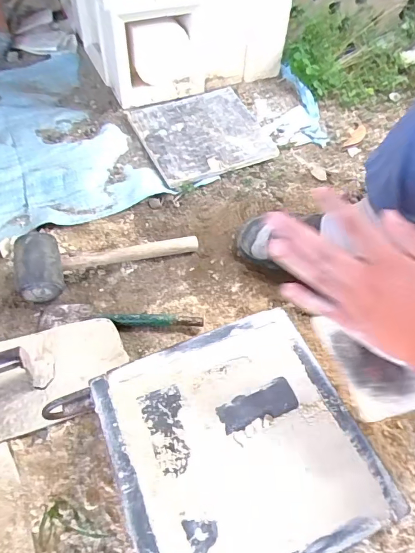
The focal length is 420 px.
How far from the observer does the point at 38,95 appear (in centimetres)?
96.2

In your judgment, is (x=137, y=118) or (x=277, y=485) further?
(x=137, y=118)

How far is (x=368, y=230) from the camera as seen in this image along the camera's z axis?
14.15 inches

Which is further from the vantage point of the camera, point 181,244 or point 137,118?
point 137,118

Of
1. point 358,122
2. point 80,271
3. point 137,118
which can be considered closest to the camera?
point 80,271

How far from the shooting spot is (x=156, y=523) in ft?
1.24

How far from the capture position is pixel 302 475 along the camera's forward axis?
40.5 cm

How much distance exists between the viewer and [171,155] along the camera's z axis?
0.84m

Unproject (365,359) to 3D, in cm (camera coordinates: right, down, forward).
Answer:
(14.7, 7.8, 39.7)

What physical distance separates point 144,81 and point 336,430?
80.9 centimetres

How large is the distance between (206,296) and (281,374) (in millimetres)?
238

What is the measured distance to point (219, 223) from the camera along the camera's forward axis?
0.78 meters

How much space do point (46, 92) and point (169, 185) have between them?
417mm

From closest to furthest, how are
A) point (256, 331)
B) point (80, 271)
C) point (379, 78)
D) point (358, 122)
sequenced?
point (256, 331)
point (80, 271)
point (358, 122)
point (379, 78)

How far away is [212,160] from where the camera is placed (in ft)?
2.75

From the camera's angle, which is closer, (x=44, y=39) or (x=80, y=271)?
(x=80, y=271)

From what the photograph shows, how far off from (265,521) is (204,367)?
0.520 feet

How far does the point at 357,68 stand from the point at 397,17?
197 millimetres

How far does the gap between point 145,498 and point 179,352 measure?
0.494 feet

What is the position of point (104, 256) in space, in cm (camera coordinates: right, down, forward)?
(-16.4, -3.2, 67.7)

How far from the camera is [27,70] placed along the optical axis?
1017mm

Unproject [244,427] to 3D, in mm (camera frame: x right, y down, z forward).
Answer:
(37, 152, 428)

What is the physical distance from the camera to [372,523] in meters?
0.38
